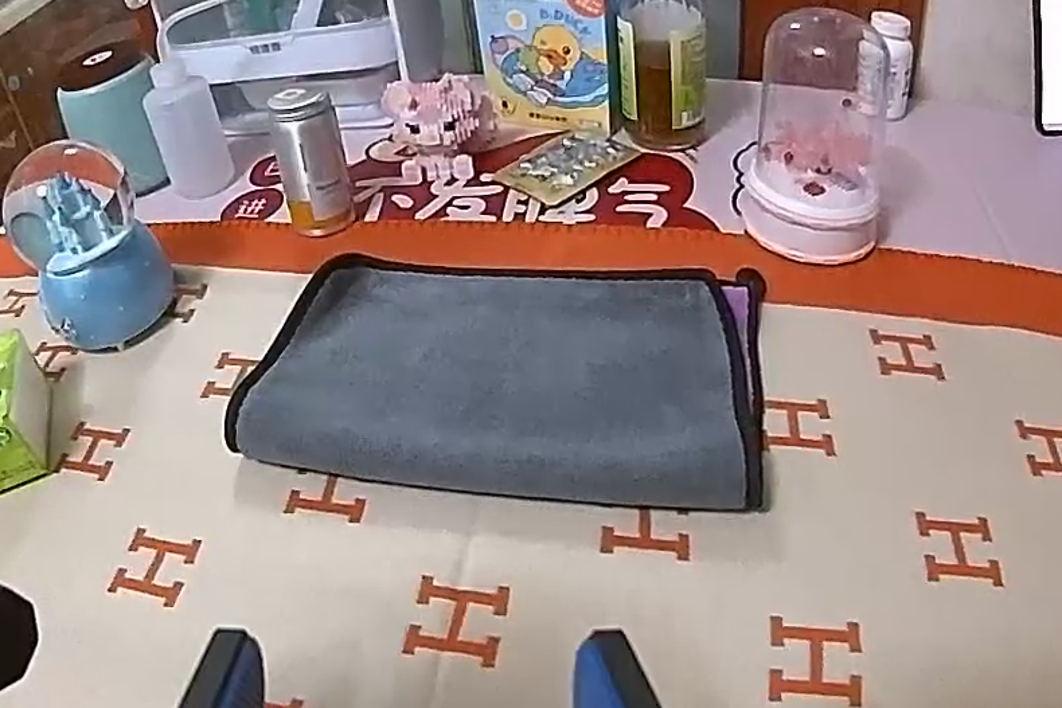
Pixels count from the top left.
<question>For a narrow frame that holds only half the photo, left or right, which half should go in so the phone is included? Return JSON.</question>
<answer>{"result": "right"}</answer>
<question>With the camera looking straight north, which compass direction, west or east, leads from the phone toward the pink toy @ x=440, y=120? Return JSON.</question>
<answer>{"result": "west"}</answer>
